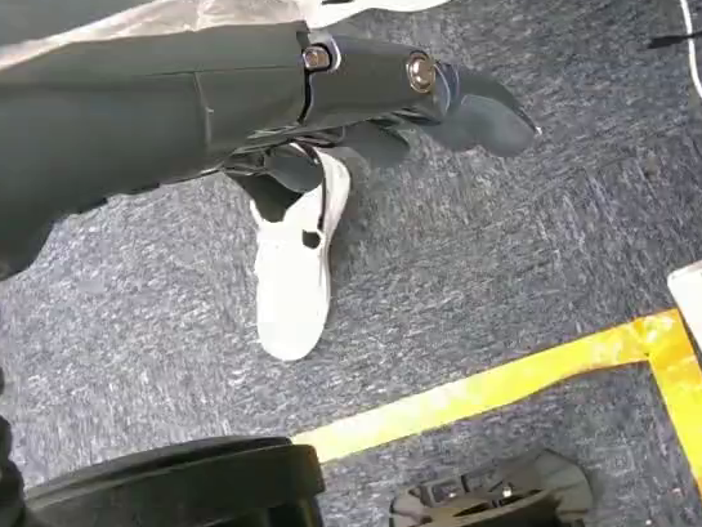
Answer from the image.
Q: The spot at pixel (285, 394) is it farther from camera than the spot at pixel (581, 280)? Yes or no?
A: yes
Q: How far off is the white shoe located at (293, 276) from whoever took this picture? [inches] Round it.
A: The white shoe located at (293, 276) sits about 28 inches away.
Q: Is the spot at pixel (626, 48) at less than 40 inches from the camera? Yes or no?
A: yes
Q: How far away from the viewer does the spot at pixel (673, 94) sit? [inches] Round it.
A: I'd say 23 inches.
